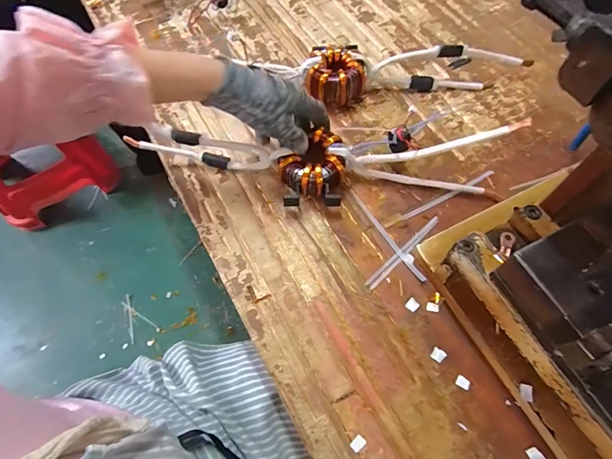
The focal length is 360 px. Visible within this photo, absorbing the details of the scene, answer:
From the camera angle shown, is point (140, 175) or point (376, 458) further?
point (140, 175)

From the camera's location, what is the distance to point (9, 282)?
1089mm

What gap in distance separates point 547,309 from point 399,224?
7.17 inches

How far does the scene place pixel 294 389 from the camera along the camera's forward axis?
1.097ft

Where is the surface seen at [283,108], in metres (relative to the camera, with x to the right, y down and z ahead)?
(-0.023, -0.120, 0.358)

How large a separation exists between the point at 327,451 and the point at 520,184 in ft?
1.167

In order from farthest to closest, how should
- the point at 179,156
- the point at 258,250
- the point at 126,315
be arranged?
the point at 126,315 → the point at 179,156 → the point at 258,250

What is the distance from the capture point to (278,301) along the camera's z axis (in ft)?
1.229

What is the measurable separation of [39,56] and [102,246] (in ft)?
3.460

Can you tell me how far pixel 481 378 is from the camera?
1.094 feet

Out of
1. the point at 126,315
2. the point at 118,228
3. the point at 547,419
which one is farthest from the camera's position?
the point at 118,228

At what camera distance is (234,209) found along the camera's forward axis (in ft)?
1.396

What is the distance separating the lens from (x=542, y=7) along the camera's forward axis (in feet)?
0.703

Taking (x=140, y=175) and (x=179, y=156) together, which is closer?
(x=179, y=156)

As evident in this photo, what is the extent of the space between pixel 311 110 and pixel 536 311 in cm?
28.1

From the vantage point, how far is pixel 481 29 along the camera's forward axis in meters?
0.552

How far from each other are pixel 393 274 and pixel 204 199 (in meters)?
0.234

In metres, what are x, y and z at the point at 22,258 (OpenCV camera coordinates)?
(-0.889, 0.091, 1.139)

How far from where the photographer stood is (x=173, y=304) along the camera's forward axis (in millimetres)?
1070

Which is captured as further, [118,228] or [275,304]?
[118,228]

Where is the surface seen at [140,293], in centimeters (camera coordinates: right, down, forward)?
(-50.2, 19.3, 110.4)

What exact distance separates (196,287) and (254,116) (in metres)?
0.837

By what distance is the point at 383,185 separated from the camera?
1.434ft
